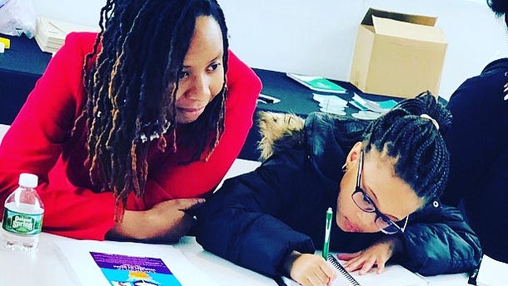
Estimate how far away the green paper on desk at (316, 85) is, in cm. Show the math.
Edge pixels: (288, 77), (346, 89)
Real size ~ 22.8 cm
Apparent size = sqrt((346 - 288)**2 + (89 - 77)**2) = 59 px
Focal length ~ 860 px
Depth = focal length * real size / apparent size = 860 * 22.8 / 59 = 332.3 cm
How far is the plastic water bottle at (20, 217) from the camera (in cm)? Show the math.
Edge pixels: (29, 173), (19, 249)
Real size ~ 14.2 cm
Apparent size = sqrt((29 - 19)**2 + (249 - 173)**2) = 77 px
Depth = focal length * real size / apparent size = 860 * 14.2 / 77 = 158.6 cm
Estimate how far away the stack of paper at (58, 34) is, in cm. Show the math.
Edge pixels: (37, 19), (97, 30)
Real size ~ 20.8 cm
Apparent size = sqrt((97 - 37)**2 + (30 - 19)**2) = 61 px
Depth = focal length * real size / apparent size = 860 * 20.8 / 61 = 293.2 cm
